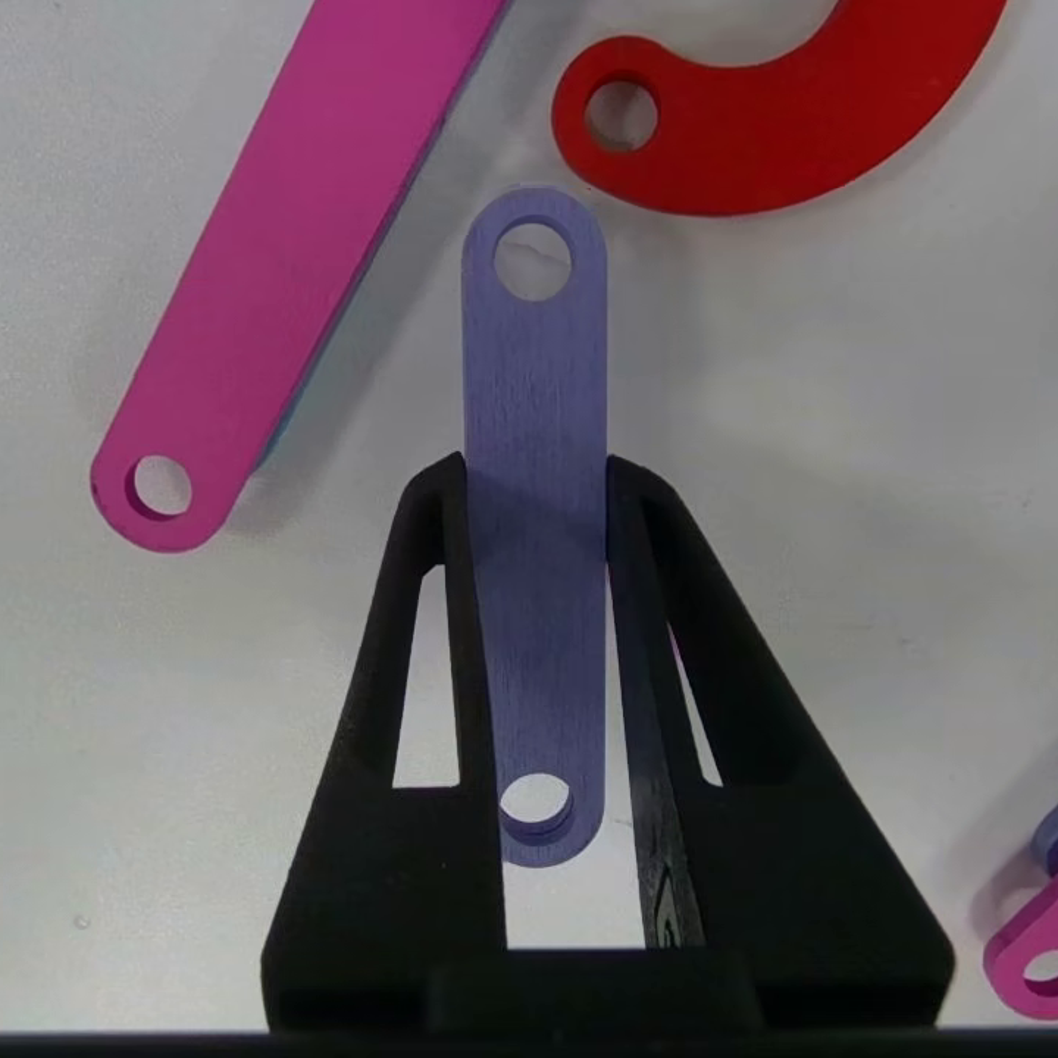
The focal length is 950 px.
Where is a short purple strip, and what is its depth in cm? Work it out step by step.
Location: (534, 515)
Edges: (533, 188), (538, 867)
Apparent size = √((538 − 533)² + (867 − 188)²) = 679 px
Real size ≈ 8.8 cm
Depth = focal length × real size / apparent size = 950 × 8.8 / 679 = 12.3 cm
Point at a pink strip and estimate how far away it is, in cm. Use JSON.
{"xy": [282, 266], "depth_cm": 12.5}
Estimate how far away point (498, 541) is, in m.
0.120
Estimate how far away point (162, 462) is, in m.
0.144
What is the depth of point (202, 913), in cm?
17.0
